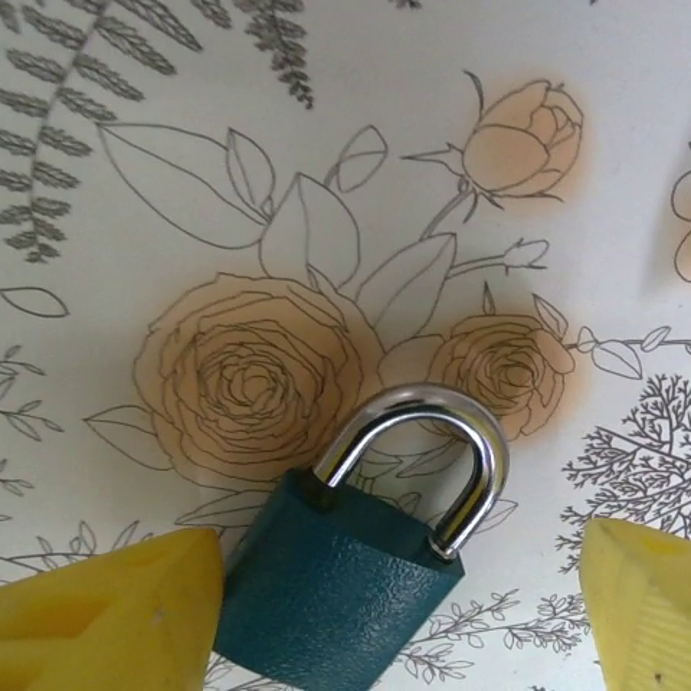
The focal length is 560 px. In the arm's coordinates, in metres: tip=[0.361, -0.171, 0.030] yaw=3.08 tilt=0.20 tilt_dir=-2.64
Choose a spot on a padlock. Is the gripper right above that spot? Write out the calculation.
Padlock: at (337, 576)
Where the gripper would land: (401, 547)
Gap right in the image ~ -0.011 m
Gap up in the image ~ -0.004 m
Image right, in the arm's axes = (cos(yaw), sin(yaw)) = (cos(3.08), sin(3.08)) = (-0.998, 0.062)
Image up, in the arm's axes = (-sin(yaw), cos(yaw)) = (-0.062, -0.998)
Move = gap right * image right + gap up * image up = -0.011 * (-0.998, 0.062) + (-0.004) * (-0.062, -0.998) = (0.011, 0.003) m
New position = tip + move = (0.361, -0.171) + (0.011, 0.003) = (0.372, -0.168) m
Distance to move = sqrt(0.011**2 + 0.003**2) = 0.011 m
Lined up (within 0.02 m)? 0.011 < 0.02, so yes
